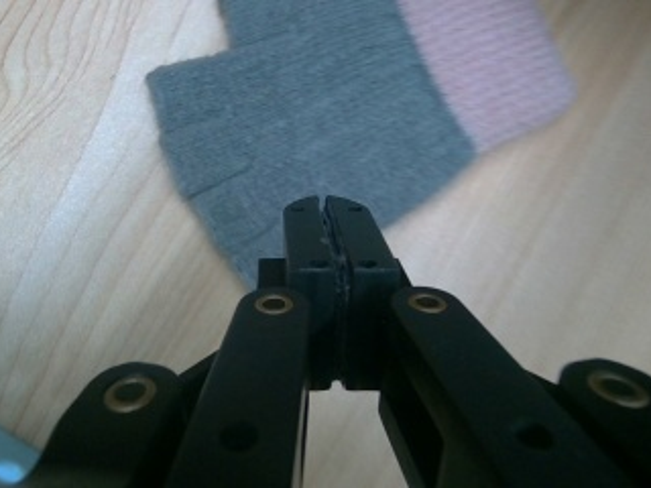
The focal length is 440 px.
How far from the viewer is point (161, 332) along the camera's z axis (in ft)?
0.484

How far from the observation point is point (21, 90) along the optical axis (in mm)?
148

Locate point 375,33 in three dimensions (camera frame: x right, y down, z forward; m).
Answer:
(0.019, -0.081, 0.171)

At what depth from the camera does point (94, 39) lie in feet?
0.508

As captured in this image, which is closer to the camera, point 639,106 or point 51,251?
point 51,251

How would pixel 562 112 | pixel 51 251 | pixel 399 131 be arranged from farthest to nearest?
pixel 562 112 → pixel 399 131 → pixel 51 251

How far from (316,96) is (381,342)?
11.0 centimetres

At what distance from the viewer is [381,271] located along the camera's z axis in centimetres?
8.1

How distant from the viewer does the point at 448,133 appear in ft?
0.571

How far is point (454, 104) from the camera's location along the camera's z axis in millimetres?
179

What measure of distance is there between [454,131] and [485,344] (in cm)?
12.6

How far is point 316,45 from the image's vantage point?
16.8 centimetres

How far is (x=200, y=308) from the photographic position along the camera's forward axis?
151 millimetres

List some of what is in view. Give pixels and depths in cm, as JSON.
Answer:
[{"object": "pink cuff", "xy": [491, 68], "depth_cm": 18.6}]

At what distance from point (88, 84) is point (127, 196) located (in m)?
0.044

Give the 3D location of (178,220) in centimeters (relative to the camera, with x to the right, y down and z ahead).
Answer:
(-5.2, -0.8, 15.3)

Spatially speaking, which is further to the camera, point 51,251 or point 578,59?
point 578,59

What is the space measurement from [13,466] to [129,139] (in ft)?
0.355
